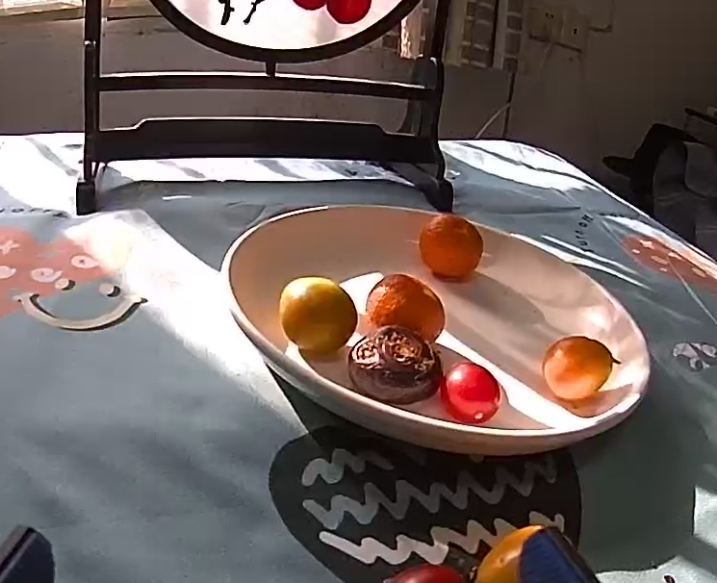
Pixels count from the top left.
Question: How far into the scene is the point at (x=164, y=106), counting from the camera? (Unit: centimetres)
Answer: About 109 cm

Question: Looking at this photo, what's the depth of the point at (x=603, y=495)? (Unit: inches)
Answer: About 10 in

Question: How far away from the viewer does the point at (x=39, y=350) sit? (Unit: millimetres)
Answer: About 280 mm

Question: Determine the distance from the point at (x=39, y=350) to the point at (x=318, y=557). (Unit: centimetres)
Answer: About 19 cm

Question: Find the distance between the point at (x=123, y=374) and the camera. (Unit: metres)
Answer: About 0.28 m

